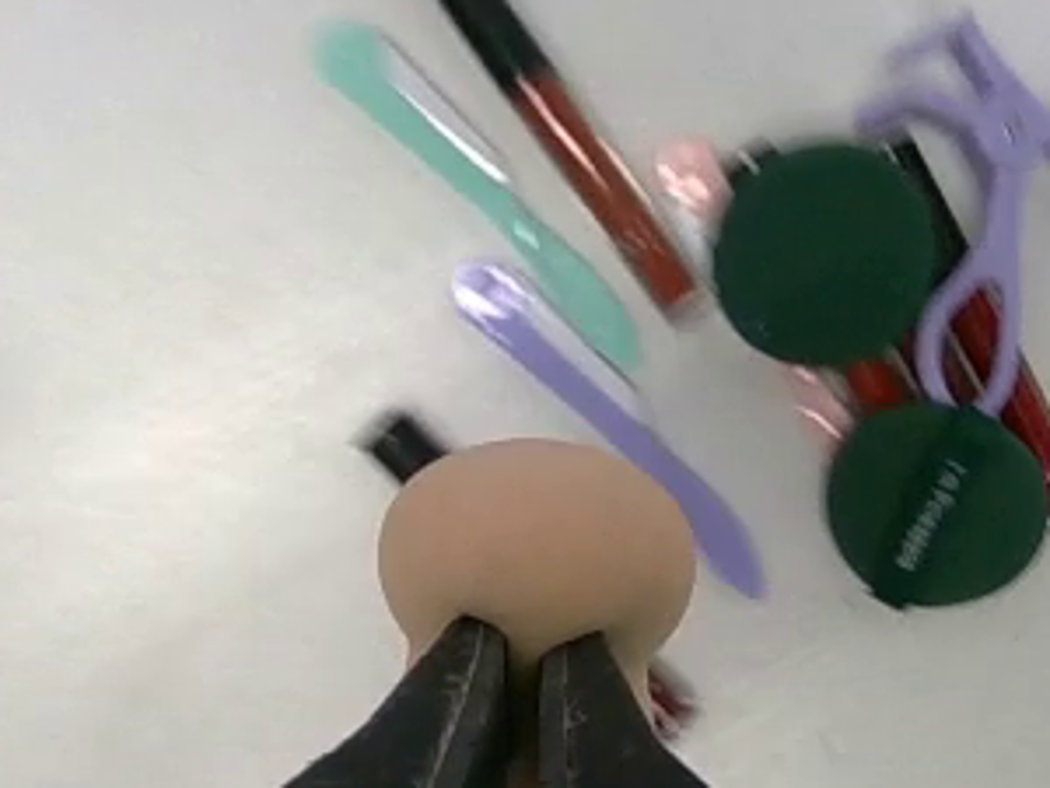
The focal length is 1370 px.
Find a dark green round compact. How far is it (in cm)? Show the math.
Position in the image: (932, 488)
Edge pixels: (827, 504), (1044, 504)
Size in pixels = 1044 - 827 = 217 px
Real size ≈ 4.9 cm
Distance from the camera = focal length * real size / size in pixels = 1370 * 4.9 / 217 = 30.9 cm
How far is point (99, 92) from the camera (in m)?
0.32
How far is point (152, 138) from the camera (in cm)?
31.8
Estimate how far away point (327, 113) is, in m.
0.32
